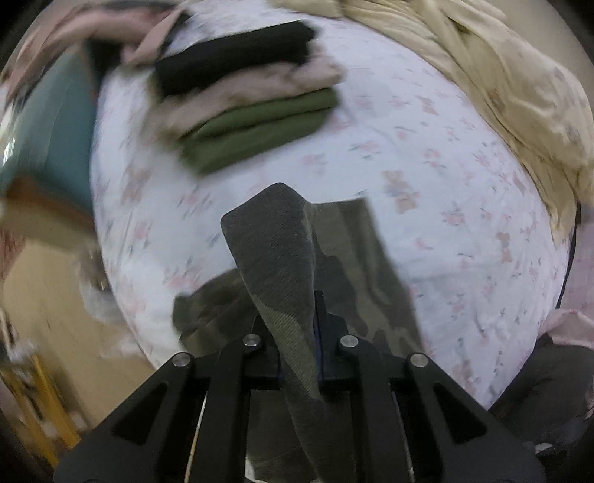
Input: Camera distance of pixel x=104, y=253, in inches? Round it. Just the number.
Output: 10
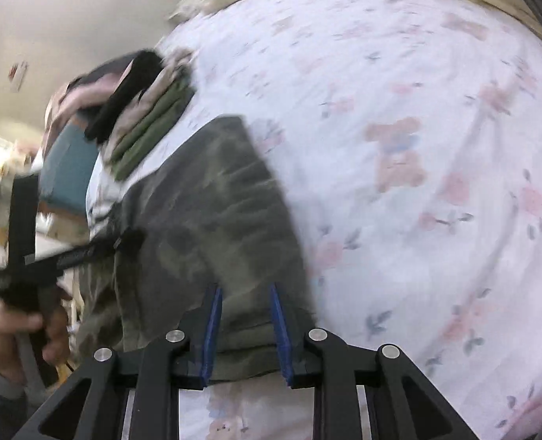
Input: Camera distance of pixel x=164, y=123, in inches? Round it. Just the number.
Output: 18
